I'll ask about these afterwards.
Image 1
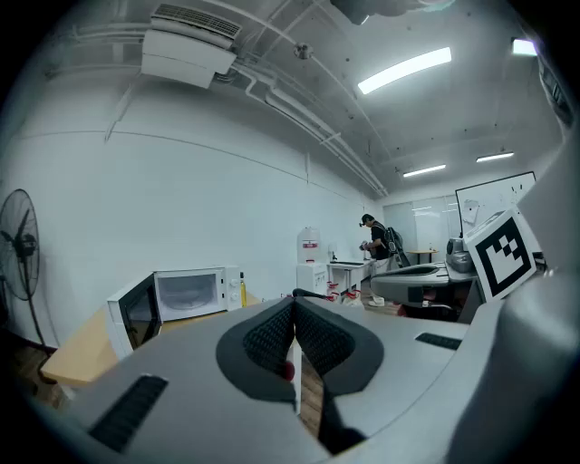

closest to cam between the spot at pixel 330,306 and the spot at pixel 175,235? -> The spot at pixel 330,306 is closer.
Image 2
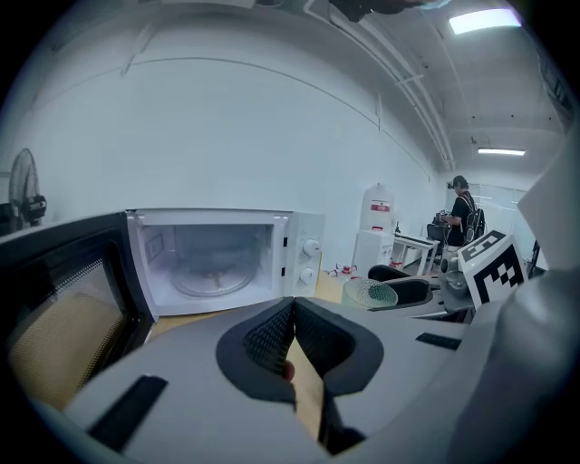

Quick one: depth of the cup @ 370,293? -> Depth: 181 millimetres.
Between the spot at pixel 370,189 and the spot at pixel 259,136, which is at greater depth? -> The spot at pixel 370,189 is deeper.
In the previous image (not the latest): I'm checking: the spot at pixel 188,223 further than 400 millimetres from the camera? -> Yes.
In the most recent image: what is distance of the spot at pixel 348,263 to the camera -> Its depth is about 1386 millimetres.
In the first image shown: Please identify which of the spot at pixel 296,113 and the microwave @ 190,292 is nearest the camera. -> The microwave @ 190,292 is nearer the lens.
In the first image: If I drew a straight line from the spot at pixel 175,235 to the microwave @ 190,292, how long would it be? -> Approximately 544 millimetres.
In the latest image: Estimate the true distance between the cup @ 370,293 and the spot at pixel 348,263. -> roughly 1330 millimetres
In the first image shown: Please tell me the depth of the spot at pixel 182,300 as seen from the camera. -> Depth: 589 millimetres.
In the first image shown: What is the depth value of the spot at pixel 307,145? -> Close to 2281 millimetres.
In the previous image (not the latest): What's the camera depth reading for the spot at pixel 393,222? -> 4226 millimetres.
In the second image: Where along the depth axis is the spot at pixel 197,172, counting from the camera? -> That's 680 millimetres.
